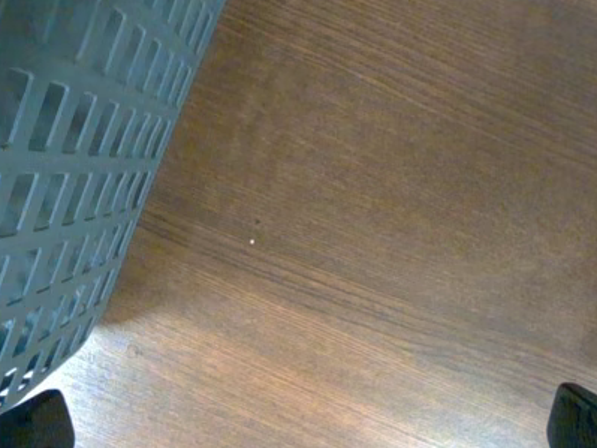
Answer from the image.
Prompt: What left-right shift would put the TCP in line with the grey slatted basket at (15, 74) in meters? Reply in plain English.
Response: Best guess: 0.095 metres to the left.

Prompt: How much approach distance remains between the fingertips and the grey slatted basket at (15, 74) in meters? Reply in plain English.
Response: Something like 0.092 metres.

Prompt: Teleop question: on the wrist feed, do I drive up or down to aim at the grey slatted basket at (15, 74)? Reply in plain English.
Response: In the picture, up.

